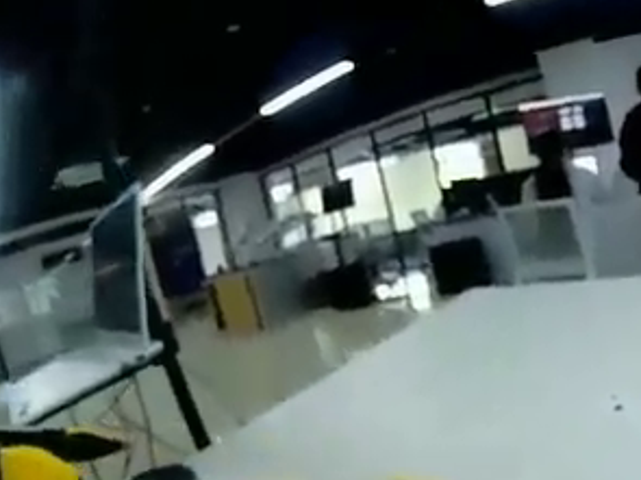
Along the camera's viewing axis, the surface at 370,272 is 493.8 centimetres out.
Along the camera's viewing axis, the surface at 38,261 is 468.8 centimetres out.
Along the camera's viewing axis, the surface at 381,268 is 514.9 centimetres out.
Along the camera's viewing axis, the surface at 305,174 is 590.9 centimetres out.
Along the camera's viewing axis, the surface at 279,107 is 508.0 centimetres out.
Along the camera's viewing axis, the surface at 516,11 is 398.3 centimetres out.
